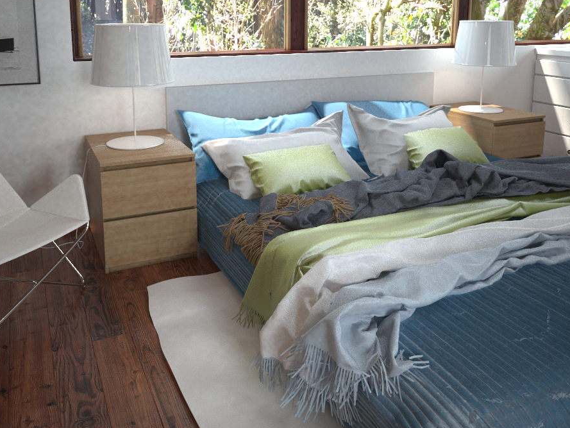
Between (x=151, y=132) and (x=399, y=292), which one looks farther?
(x=151, y=132)

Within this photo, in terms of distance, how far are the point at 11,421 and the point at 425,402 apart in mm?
1179

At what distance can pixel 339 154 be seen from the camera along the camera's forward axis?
290 centimetres

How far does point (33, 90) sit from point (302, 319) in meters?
1.92

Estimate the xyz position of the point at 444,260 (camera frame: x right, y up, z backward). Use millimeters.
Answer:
(509, -144, -1851)

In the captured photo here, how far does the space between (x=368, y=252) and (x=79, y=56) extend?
1.99 metres

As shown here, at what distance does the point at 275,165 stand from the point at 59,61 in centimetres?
125

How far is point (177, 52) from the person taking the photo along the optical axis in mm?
3144

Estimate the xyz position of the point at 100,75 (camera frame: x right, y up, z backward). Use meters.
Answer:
(-0.84, 0.63, -2.49)

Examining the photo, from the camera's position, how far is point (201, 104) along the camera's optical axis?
3130 millimetres

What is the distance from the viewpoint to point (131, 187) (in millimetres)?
2508

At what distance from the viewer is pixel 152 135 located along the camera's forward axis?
2.94 meters

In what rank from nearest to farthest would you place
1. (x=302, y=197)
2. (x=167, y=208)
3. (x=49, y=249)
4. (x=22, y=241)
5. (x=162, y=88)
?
(x=22, y=241) < (x=302, y=197) < (x=167, y=208) < (x=49, y=249) < (x=162, y=88)

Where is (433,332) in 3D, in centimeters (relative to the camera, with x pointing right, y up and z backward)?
(41, -32, -163)

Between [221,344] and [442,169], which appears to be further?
[442,169]

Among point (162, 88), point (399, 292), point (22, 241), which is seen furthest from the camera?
point (162, 88)

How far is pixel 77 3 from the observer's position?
281 cm

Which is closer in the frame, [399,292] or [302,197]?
[399,292]

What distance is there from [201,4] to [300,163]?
122 cm

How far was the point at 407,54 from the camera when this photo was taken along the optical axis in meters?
3.67

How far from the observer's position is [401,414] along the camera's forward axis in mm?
1442

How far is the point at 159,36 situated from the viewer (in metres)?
2.52

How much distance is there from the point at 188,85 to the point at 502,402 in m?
2.31
